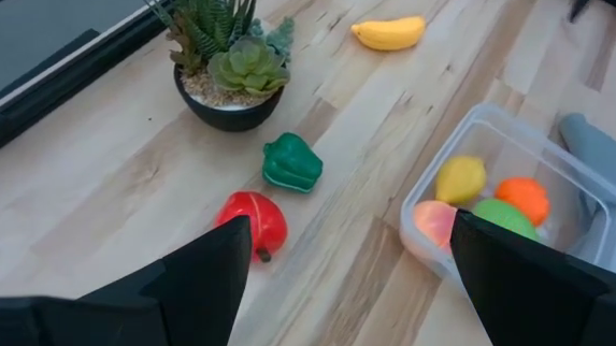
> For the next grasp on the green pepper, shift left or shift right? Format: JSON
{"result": "left"}
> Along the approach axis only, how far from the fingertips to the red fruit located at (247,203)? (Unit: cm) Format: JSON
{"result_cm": 15.8}
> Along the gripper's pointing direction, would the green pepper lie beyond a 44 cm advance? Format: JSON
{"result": false}
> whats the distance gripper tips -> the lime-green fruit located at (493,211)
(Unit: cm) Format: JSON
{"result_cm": 24.8}
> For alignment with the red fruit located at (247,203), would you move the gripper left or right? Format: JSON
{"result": "left"}
